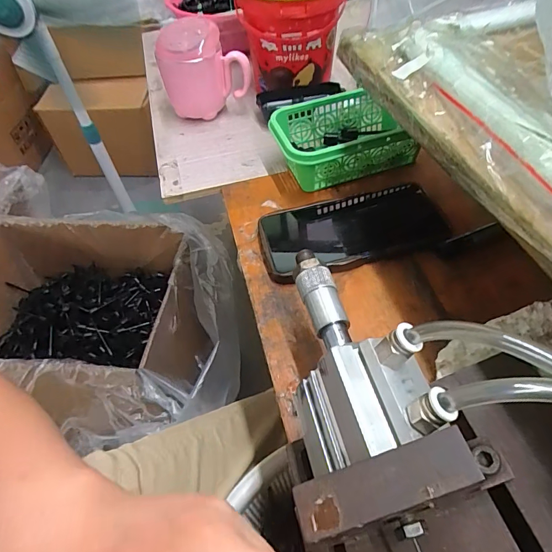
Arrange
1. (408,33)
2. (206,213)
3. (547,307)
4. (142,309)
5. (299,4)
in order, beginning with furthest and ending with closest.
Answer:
(206,213) → (142,309) → (299,4) → (408,33) → (547,307)

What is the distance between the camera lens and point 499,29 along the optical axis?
28.6 centimetres

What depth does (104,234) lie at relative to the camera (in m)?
0.81

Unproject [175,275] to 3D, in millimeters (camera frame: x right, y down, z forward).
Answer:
(-176, -3, 693)

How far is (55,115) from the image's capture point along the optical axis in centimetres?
146.6

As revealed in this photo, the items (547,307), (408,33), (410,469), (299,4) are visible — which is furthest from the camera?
(299,4)

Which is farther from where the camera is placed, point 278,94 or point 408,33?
point 278,94

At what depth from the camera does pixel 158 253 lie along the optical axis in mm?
848

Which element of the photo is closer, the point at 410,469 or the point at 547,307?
the point at 410,469

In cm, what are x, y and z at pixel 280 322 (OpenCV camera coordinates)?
(0.4, 3.7, 31.2)

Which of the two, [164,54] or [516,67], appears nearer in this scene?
[516,67]

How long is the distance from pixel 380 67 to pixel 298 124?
15.2 cm

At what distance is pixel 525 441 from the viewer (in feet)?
0.65

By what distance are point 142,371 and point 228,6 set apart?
563 mm

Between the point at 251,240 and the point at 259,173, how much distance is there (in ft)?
0.34

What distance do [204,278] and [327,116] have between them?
1.150ft

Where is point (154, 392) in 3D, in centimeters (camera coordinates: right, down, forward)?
(-18.1, 17.1, 59.7)

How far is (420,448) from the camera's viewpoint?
153 millimetres

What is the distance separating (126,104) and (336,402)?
4.882 ft

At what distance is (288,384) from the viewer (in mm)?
282

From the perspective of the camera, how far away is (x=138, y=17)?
4.642ft

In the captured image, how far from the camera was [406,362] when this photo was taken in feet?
0.62

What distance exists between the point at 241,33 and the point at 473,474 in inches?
24.46
